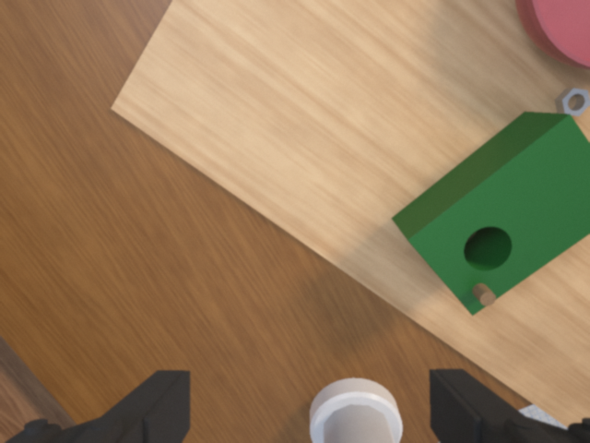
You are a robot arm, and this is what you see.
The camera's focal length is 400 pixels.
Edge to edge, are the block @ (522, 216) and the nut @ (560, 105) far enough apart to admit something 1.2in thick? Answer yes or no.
no
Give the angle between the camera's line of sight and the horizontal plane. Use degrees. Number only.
73
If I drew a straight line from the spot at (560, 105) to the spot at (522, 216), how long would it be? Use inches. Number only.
4.0
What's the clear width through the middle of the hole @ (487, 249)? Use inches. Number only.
1.4
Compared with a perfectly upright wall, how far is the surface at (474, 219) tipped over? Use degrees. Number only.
90
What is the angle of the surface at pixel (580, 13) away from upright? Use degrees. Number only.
90
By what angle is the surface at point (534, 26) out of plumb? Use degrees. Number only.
4
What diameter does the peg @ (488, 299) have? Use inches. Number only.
0.4
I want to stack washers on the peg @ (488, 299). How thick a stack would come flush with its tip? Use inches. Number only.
0.6
